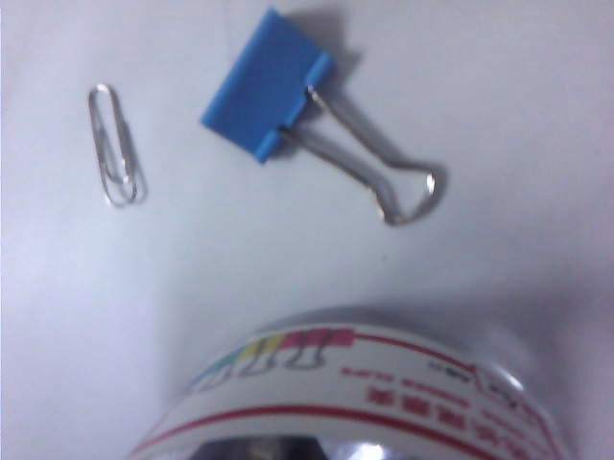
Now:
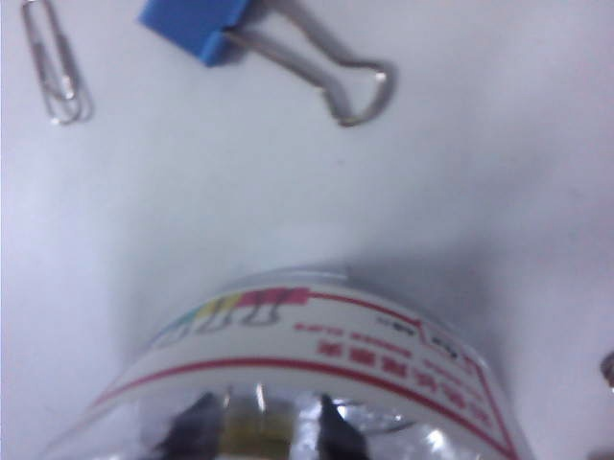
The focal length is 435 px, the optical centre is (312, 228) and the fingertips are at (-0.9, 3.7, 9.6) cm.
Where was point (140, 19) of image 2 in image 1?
[202, 121]
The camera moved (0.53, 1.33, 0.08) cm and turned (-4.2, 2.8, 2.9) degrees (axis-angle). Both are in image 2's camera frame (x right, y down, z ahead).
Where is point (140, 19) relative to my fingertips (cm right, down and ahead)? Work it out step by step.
Match in image 1: (202, 121)
Lens distortion: small
With the camera's turn undone = (202, 121) rotated by (4.2, -2.8, -2.9) degrees = (170, 91)
Parallax in y = 91 - 19 = 72 px
Pixels from centre = 91 - 228 = -137 px
Depth = (focal length · move down - pixels from centre · move ahead) / parallax = (435 · 1.33 - (-137) · 0.08) / 72 = (578.55 - (-10.96)) / 72 = 589.51 / 72 = 8.2 cm
Right of the camera = (x - centre x) · depth / focal length = (140 - 312) · 8.2 / 435 = -3.2 cm
Down from the camera = (y - centre y) · depth / focal length = (19 - 228) · 8.2 / 435 = -3.9 cm
Offset = (right, down, depth) - fingertips = (-3.2, -3.9, 8.2) - (-0.9, 3.7, 9.6) = (-2.3, -7.6, -1.4) cm
Between the fingers? no
